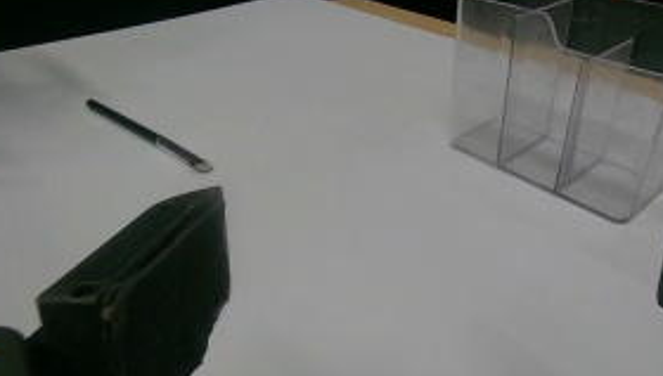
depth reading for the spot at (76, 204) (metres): 0.316
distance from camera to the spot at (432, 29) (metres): 0.624
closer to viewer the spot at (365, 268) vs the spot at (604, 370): spot at (604, 370)
